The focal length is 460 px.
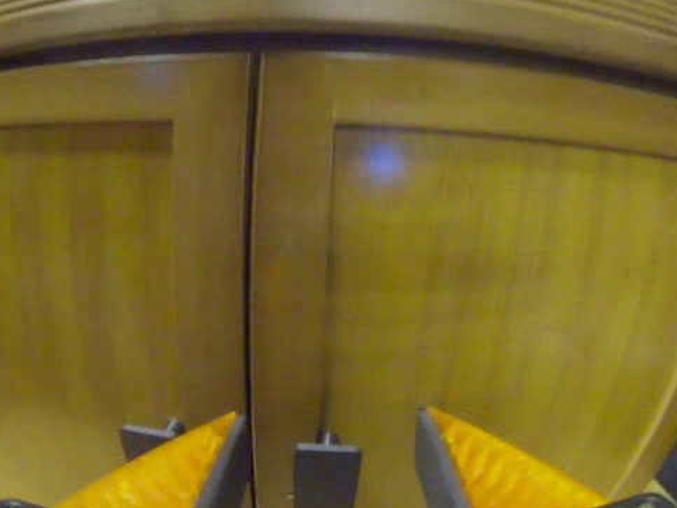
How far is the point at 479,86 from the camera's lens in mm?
163

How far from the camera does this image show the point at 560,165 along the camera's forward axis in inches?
6.88

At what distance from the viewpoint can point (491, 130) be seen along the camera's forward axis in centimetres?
16.9

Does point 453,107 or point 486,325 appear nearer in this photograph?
point 453,107

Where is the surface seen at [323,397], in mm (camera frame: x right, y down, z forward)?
(-7, 79, 206)

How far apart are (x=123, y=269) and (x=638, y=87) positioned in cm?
26.4

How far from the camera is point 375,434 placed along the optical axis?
21.3 cm

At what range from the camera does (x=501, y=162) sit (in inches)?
6.85

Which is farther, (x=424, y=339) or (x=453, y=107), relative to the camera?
(x=424, y=339)

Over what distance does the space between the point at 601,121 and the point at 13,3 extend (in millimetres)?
285

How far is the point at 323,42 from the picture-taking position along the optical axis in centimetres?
16.1

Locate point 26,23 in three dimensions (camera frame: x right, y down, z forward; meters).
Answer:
(-0.146, -0.120, 0.145)

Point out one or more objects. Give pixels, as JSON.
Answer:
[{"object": "dark handle", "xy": [325, 504]}]

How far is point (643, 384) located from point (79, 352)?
32.0 cm

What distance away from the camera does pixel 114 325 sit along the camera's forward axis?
0.200m

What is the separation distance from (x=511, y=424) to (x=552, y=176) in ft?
0.481

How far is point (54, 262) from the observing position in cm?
19.0
